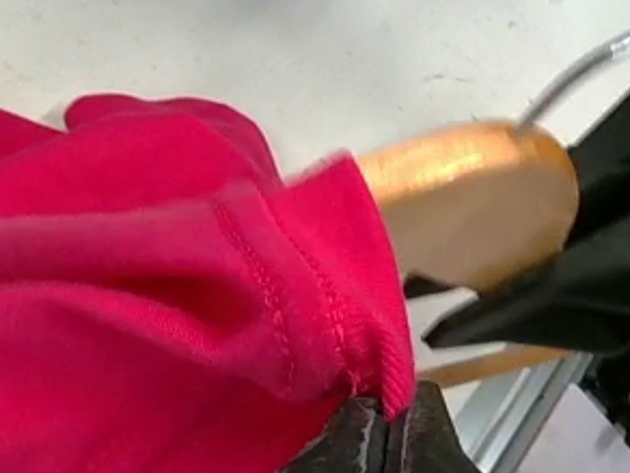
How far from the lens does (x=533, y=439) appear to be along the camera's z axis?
0.49 m

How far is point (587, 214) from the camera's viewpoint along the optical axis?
24.8cm

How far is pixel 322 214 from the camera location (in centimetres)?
15.4

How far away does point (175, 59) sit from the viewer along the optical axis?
0.46 meters

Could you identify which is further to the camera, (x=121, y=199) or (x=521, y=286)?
(x=121, y=199)

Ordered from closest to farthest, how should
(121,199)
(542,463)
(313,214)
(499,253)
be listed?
1. (313,214)
2. (499,253)
3. (121,199)
4. (542,463)

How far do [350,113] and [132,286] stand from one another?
34.5cm

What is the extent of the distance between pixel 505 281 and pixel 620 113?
6.0cm

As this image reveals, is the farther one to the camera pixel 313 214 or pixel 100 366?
pixel 100 366

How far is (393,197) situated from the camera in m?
0.16

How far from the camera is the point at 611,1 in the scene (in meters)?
0.62

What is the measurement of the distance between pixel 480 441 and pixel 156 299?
1.145 ft

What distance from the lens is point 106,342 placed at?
0.563ft

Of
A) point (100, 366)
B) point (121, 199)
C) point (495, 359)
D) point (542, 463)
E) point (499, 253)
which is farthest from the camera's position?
point (542, 463)

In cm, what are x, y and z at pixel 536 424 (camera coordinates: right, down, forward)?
(13.3, 11.3, 49.1)

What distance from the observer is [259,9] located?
493mm

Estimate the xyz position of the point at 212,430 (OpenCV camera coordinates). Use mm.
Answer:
(-22, 42, 184)

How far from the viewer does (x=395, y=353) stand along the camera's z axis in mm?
137

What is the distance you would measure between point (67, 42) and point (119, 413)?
0.30 metres

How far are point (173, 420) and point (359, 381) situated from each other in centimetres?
5.8

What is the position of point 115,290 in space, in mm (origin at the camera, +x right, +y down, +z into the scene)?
(-37, 11, 168)

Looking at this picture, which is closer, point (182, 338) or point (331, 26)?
point (182, 338)

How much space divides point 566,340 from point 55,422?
15.2 cm
